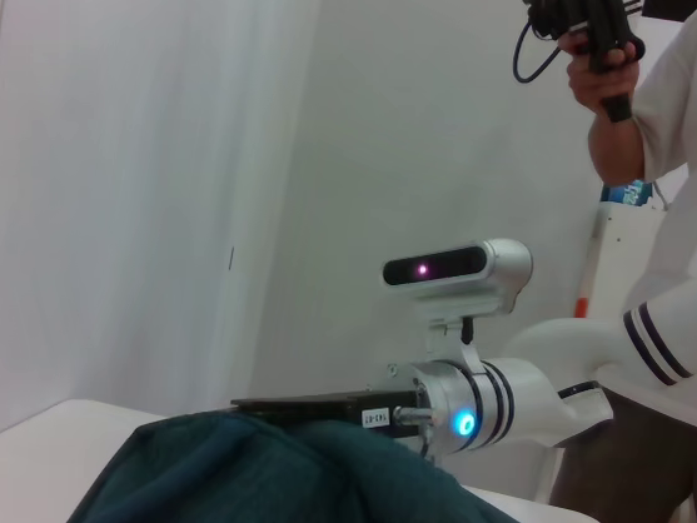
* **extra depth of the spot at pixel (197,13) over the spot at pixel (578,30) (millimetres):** 135
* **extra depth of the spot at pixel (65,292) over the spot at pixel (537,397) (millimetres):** 234
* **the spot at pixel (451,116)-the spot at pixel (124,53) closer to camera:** spot at pixel (124,53)
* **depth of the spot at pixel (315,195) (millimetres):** 1555
